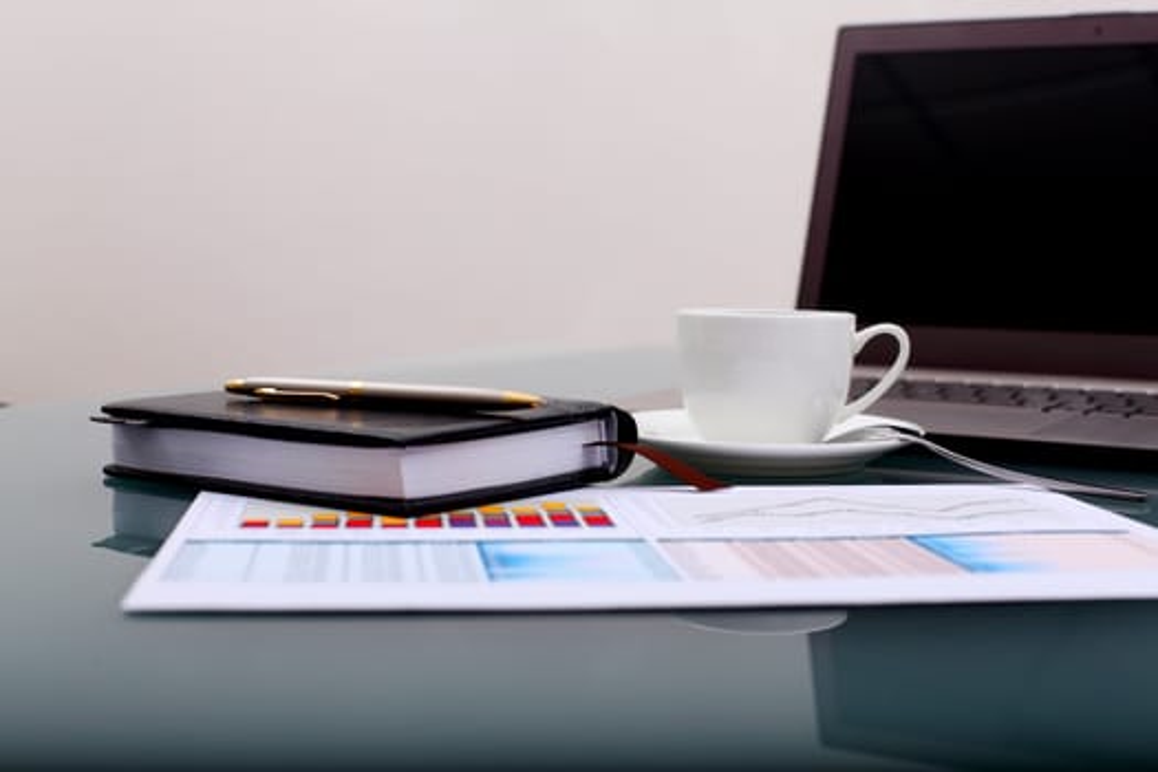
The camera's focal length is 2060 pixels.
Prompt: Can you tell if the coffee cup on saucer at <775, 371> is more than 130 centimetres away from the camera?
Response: No

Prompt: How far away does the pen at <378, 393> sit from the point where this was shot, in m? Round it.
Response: 0.89

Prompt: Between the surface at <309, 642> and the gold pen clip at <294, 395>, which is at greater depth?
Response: gold pen clip at <294, 395>

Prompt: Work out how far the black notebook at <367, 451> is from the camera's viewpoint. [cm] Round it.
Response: 82

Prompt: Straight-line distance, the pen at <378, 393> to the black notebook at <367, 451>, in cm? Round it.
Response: 8

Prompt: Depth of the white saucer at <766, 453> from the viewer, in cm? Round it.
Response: 93

